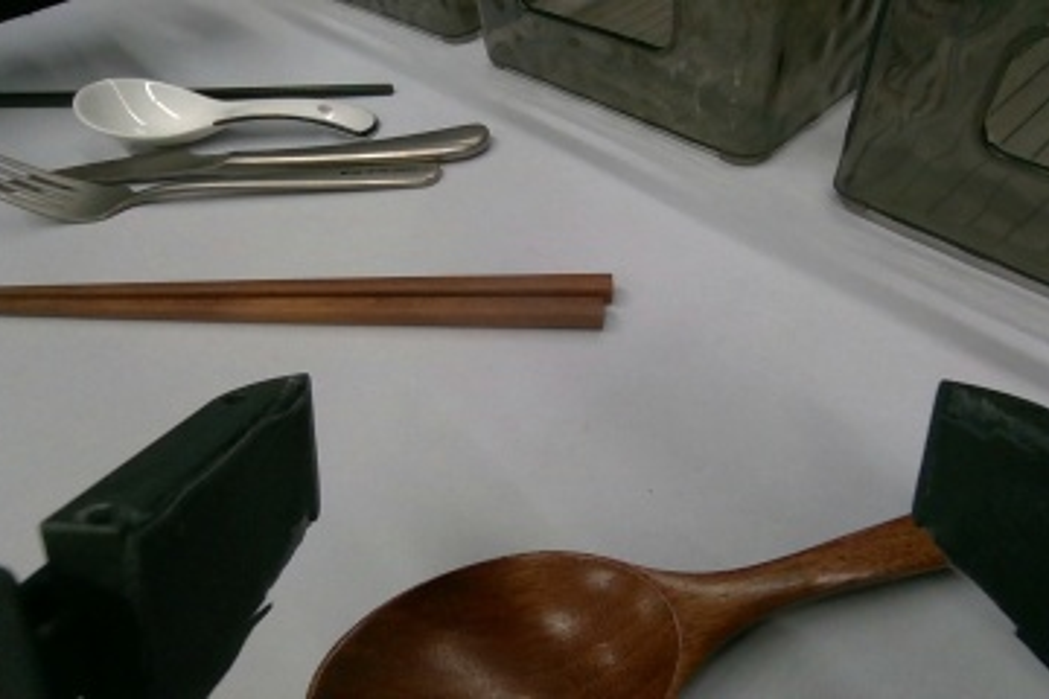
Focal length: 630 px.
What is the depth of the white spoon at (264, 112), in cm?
27.5
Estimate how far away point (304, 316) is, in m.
0.189
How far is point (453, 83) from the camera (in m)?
0.281
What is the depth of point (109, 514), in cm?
5.7
